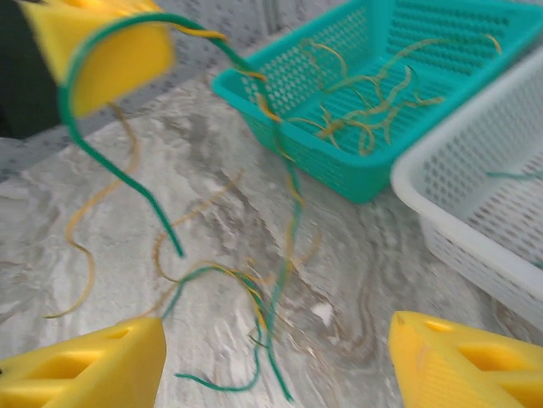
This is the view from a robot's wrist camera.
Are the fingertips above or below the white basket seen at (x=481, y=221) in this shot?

below

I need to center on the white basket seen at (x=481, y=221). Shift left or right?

right

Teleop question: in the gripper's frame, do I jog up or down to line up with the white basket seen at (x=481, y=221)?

down

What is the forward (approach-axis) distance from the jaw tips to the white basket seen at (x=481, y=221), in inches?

8.8 in

